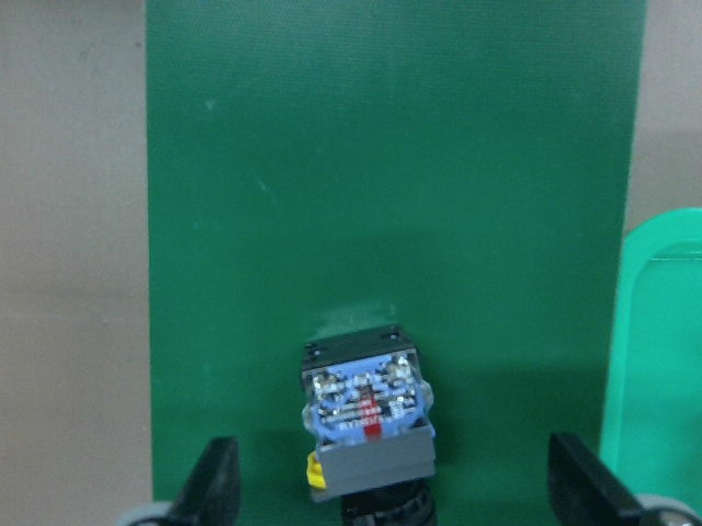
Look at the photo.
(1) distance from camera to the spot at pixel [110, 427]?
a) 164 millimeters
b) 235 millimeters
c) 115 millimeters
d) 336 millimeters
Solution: b
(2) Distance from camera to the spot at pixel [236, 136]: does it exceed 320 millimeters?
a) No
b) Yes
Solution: a
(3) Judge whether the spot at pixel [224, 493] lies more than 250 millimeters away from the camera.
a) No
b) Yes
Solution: a
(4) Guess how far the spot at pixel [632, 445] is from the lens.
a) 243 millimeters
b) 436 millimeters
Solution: a
